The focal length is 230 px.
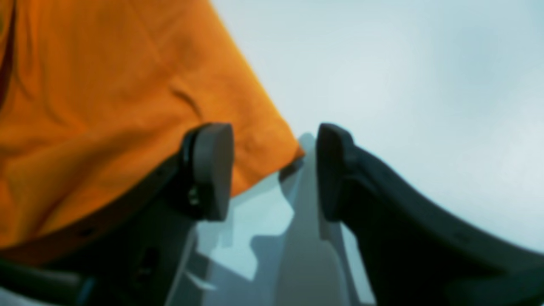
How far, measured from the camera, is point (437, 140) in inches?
4.33

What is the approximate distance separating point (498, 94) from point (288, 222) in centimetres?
11.7

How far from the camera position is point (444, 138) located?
4.31 inches

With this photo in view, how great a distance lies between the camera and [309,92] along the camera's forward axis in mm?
128

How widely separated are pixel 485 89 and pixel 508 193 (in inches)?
1.91

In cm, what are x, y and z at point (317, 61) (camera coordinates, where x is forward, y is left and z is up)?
(12.9, -2.5, 5.1)

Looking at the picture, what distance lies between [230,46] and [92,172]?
4.21 inches

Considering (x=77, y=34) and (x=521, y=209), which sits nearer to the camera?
(x=521, y=209)

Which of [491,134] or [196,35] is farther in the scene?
[196,35]

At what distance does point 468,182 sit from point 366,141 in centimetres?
4.8

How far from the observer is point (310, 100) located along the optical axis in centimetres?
12.7

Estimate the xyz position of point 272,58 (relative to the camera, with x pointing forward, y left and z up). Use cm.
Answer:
(13.5, 0.0, 5.5)

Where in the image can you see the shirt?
(128,106)

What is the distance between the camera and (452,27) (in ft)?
0.38

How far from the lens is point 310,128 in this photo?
0.12 m

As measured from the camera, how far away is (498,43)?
110mm

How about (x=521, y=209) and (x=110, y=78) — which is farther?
(x=110, y=78)

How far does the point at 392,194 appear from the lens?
0.06 m
